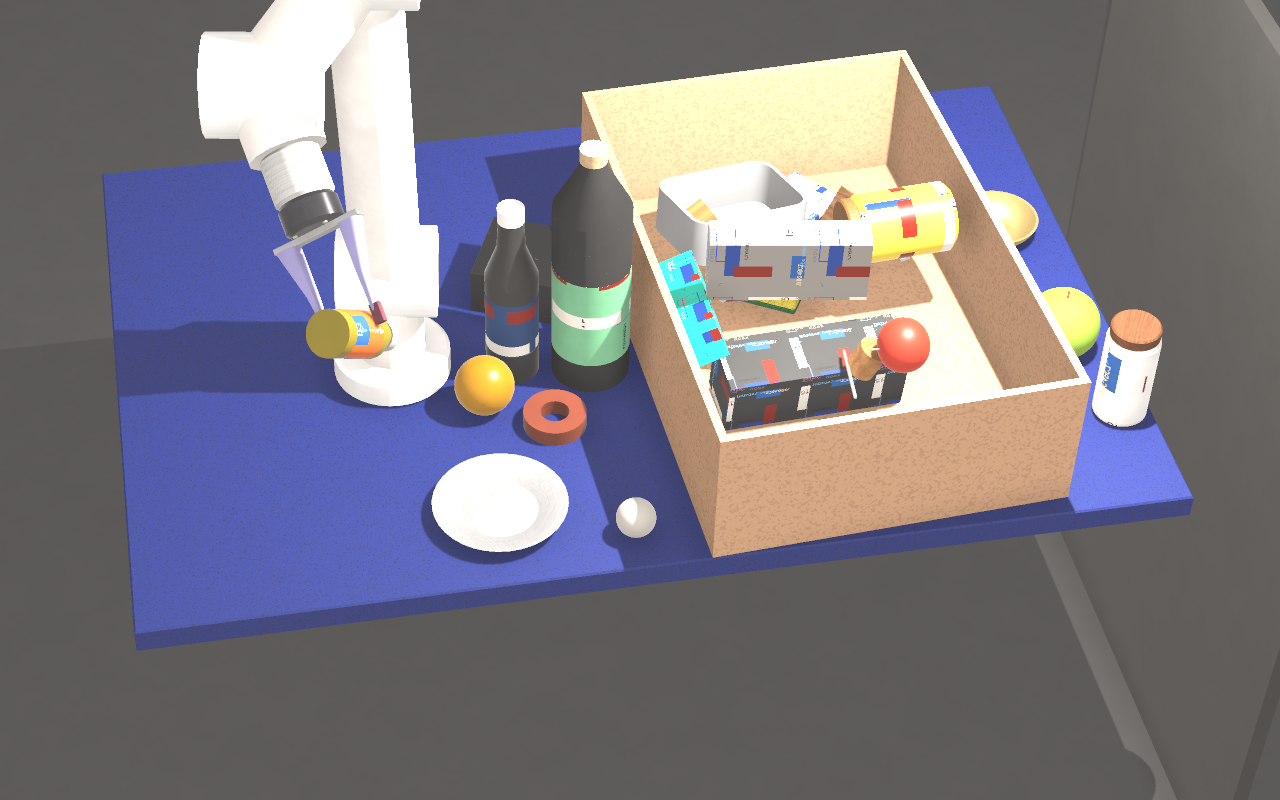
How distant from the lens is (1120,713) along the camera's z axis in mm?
3433

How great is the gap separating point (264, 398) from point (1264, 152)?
1151 mm

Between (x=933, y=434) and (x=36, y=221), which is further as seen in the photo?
(x=36, y=221)

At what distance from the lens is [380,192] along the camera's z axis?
257.8cm

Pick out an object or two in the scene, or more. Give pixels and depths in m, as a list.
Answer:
- bottle (512,296): 2.743 m

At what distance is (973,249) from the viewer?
113.15 inches

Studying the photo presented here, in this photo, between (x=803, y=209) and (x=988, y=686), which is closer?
(x=803, y=209)

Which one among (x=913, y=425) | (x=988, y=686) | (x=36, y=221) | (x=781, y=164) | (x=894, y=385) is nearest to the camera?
(x=913, y=425)

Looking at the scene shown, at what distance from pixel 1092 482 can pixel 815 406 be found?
0.313 meters

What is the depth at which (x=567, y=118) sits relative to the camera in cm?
436.6

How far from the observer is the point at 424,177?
121.98 inches

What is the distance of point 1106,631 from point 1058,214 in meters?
0.933

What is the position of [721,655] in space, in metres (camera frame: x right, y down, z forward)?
(0.113, 0.354, 3.489)

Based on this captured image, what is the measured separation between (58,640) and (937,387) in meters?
1.349

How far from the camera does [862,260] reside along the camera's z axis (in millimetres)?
2722

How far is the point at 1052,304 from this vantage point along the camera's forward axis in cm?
284.4

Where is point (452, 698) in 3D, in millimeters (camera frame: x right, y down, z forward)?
(-255, 406, 3421)

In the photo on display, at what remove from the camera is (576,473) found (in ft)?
8.969
